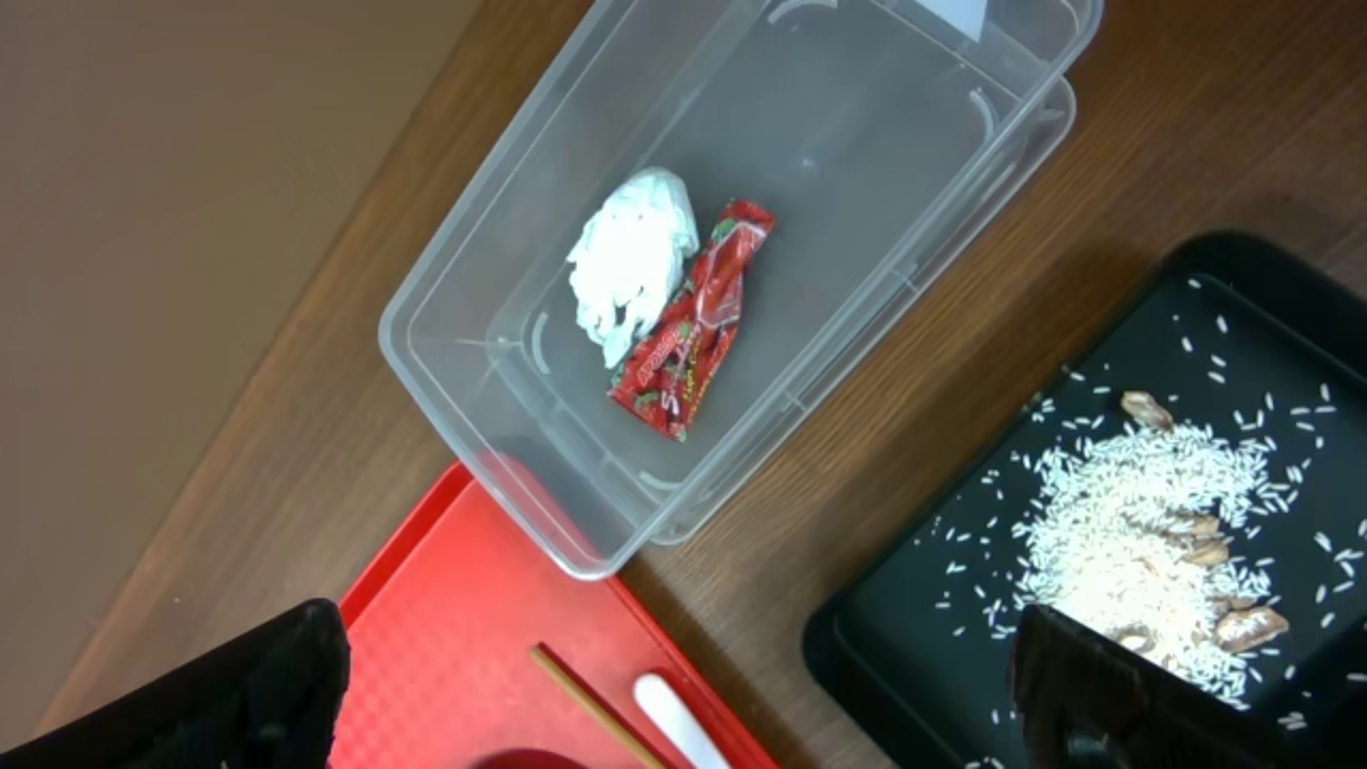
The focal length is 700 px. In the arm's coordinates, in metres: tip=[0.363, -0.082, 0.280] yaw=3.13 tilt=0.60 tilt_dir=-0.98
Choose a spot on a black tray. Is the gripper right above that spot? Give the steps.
Black tray: at (913, 676)
Spot straight below the gripper: (878, 479)
Gap right in the image ≈ 0.016 m
Gap up in the image ≈ -0.100 m
Image right, in the arm's axes = (cos(yaw), sin(yaw)) = (cos(3.13), sin(3.13)) = (-1.000, 0.012)
Image up, in the arm's axes = (-sin(yaw), cos(yaw)) = (-0.012, -1.000)
Move = gap right × image right + gap up × image up = 0.016 × (-1.000, 0.012) + (-0.100) × (-0.012, -1.000) = (-0.015, 0.100) m
New position = tip + move = (0.363, -0.082) + (-0.015, 0.100) = (0.348, 0.018) m
Length of the move = √((-0.015)² + 0.100²) = 0.101 m
Lined up (within 0.02 m)? 0.101 ≥ 0.02, so no
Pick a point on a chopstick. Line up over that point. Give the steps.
Chopstick: at (547, 663)
Spot straight below the gripper: (878, 479)
Gap right in the image ≈ -0.200 m
Gap up in the image ≈ -0.120 m
Image right, in the arm's axes = (cos(yaw), sin(yaw)) = (cos(3.13), sin(3.13)) = (-1.000, 0.012)
Image up, in the arm's axes = (-sin(yaw), cos(yaw)) = (-0.012, -1.000)
Move = gap right × image right + gap up × image up = -0.200 × (-1.000, 0.012) + (-0.120) × (-0.012, -1.000) = (0.201, 0.118) m
New position = tip + move = (0.363, -0.082) + (0.201, 0.118) = (0.564, 0.036) m
Length of the move = √(0.201² + 0.118²) = 0.233 m
Lined up already (within 0.02 m)? 0.233 ≥ 0.02, so no
